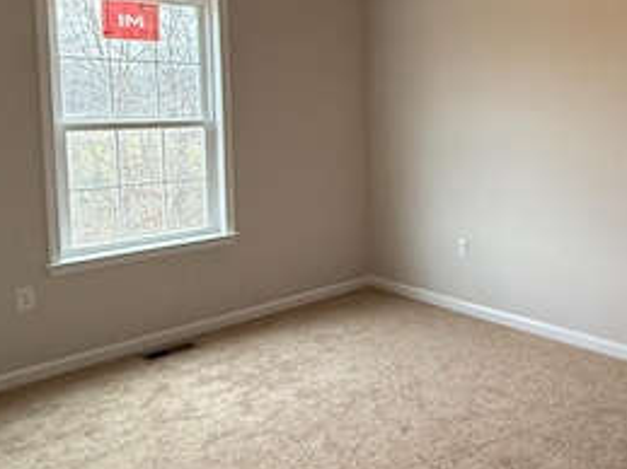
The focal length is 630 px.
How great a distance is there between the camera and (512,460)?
248 cm

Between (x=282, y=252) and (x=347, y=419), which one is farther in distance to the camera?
(x=282, y=252)

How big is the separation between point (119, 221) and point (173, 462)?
63.1 inches

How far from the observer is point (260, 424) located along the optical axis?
3045 mm

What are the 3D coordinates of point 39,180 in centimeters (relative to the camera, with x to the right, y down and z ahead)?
(-127, -31, 364)

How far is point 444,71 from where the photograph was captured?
402 centimetres

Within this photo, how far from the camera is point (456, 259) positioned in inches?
166

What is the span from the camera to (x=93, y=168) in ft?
12.6

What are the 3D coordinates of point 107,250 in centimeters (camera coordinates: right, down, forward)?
(-103, 4, 392)

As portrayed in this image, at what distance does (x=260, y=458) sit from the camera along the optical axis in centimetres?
278

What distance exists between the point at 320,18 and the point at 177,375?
239cm

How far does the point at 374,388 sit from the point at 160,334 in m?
1.44

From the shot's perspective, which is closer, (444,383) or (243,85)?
(444,383)

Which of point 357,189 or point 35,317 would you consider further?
point 357,189

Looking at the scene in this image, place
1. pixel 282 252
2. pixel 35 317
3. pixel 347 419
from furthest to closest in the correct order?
pixel 282 252 > pixel 35 317 > pixel 347 419

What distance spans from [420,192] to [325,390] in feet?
5.46

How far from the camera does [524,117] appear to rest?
140 inches

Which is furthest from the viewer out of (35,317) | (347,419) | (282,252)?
(282,252)

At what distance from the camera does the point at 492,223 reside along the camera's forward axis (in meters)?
3.89

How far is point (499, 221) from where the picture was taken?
384cm

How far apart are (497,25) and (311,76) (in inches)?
53.8

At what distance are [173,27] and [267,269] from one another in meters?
1.62

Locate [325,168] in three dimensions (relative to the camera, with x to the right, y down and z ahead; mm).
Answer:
(128, -488, 4578)
